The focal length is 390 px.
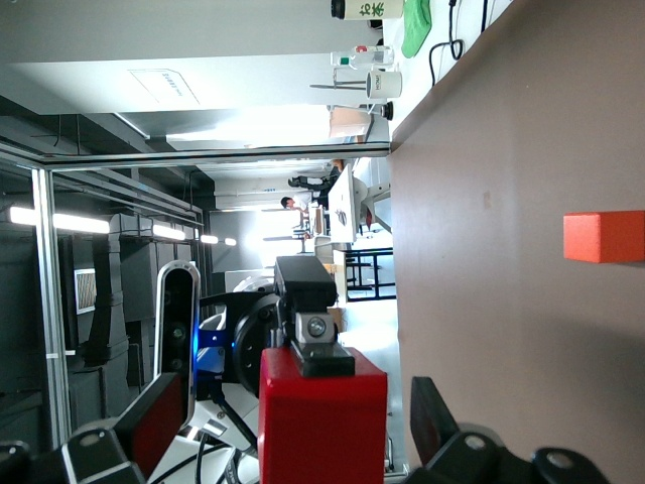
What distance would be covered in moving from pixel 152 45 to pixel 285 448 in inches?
121.42

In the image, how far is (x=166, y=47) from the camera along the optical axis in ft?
8.622

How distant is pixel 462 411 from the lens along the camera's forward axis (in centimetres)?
84.8

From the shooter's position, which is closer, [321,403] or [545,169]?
[321,403]

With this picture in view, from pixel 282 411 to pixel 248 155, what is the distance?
1242mm

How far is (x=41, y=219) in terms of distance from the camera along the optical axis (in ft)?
4.273

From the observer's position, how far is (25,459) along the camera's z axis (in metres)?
0.103

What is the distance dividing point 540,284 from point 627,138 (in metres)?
0.225

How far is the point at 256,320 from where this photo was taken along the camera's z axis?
28.3 centimetres

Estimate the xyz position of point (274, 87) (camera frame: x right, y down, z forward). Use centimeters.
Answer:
(-40.0, -124.4, 309.4)

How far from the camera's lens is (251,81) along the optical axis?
9.747ft

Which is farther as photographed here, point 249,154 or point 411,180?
point 249,154

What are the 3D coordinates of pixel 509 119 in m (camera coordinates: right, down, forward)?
(0.287, -0.193, 0.603)

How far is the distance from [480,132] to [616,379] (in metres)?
0.448

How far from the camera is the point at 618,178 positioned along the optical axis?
1.320ft

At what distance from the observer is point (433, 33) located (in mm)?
902

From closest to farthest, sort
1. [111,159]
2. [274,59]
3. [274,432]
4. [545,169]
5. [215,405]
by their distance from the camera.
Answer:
[274,432] → [215,405] → [545,169] → [111,159] → [274,59]
